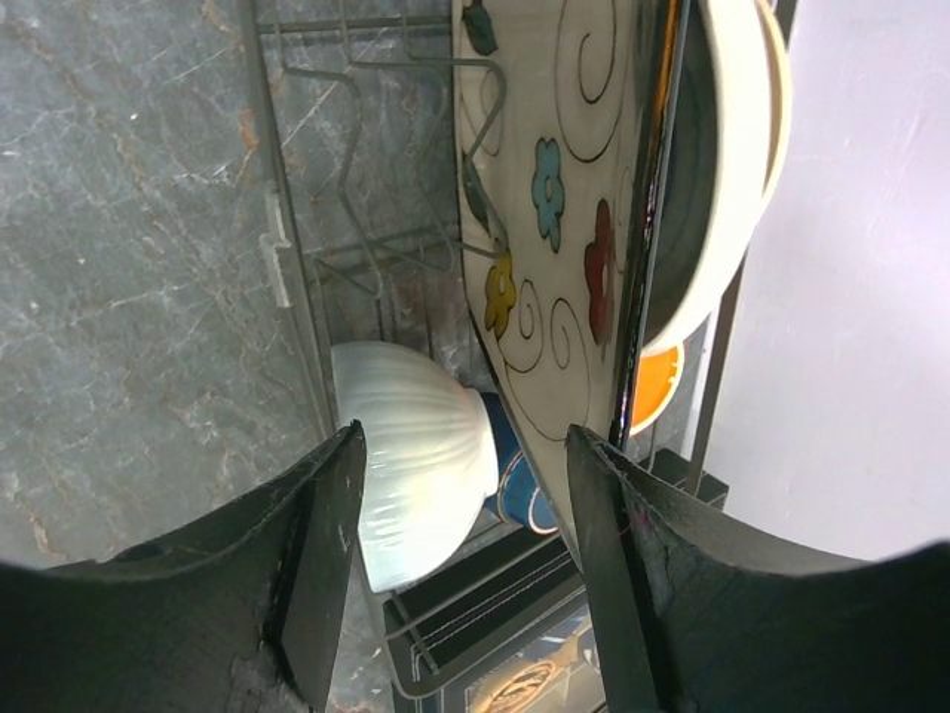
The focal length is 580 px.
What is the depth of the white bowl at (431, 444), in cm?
26.1
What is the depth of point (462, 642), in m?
0.415
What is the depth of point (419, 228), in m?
0.329
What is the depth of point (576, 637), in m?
0.513
